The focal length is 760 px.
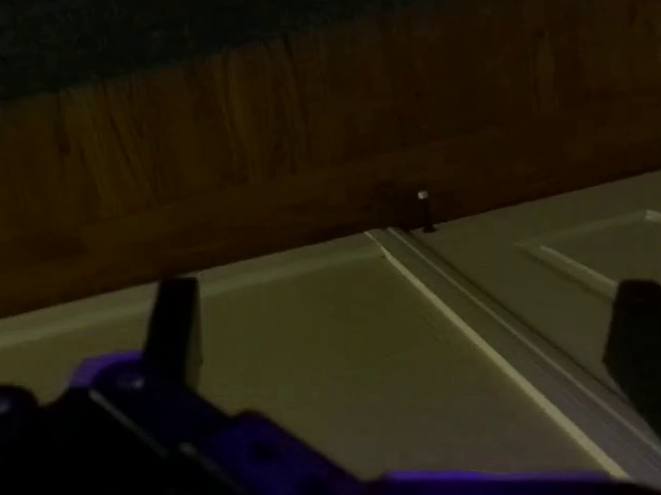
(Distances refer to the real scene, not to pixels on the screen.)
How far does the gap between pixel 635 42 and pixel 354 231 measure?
0.615 metres

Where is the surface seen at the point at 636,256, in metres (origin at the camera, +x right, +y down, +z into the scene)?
(0.432, 0.013, 1.126)

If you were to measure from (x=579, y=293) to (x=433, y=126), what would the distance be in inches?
18.92

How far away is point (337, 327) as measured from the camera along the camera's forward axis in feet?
3.496

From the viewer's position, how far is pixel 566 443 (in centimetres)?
71.2

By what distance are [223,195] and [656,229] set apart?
708 mm

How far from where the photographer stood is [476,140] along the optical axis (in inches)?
56.15

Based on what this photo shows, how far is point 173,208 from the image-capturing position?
1.344m

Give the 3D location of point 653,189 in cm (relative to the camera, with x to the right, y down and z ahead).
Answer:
(57.0, -10.4, 141.2)

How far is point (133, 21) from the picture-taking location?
1.249m

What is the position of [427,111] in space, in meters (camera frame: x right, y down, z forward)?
(0.172, -0.245, 1.394)

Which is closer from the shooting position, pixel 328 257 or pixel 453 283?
pixel 453 283

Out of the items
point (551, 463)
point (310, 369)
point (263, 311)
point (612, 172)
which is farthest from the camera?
point (612, 172)

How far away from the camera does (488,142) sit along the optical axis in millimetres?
1432

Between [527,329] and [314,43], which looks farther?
[314,43]

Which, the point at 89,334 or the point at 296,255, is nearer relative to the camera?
the point at 89,334

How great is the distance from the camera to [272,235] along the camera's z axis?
4.569 ft

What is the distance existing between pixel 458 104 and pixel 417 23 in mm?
164

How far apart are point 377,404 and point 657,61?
97.7 centimetres

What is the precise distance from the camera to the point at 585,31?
1.418 meters

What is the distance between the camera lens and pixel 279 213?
1384 millimetres

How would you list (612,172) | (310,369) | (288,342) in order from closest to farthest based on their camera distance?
(310,369), (288,342), (612,172)

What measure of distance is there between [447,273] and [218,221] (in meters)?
0.435
